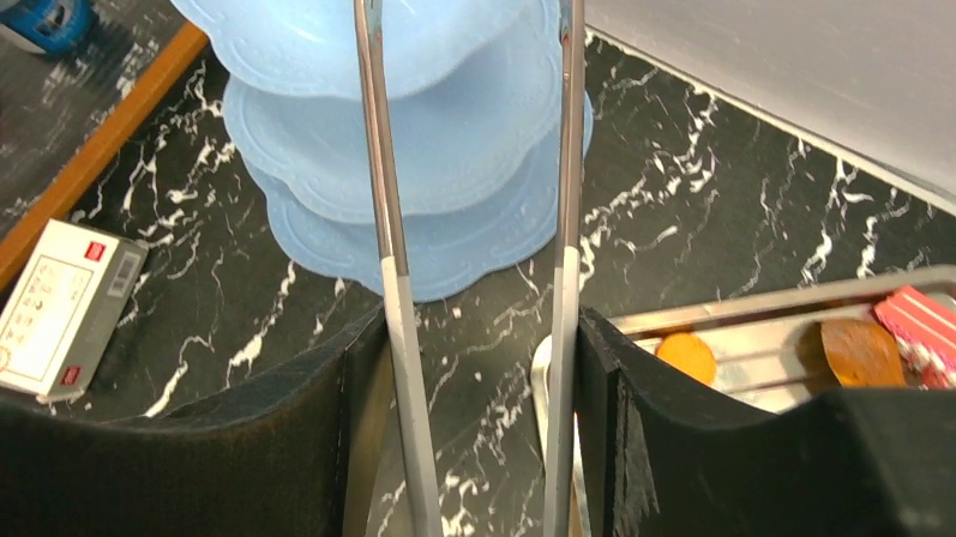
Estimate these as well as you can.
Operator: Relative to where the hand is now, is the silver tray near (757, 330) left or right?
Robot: right
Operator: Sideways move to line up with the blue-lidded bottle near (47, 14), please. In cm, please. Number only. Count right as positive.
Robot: -32.7
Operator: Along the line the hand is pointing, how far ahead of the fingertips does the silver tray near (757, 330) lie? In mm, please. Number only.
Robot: 118
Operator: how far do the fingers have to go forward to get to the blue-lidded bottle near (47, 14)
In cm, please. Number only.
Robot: 29.9
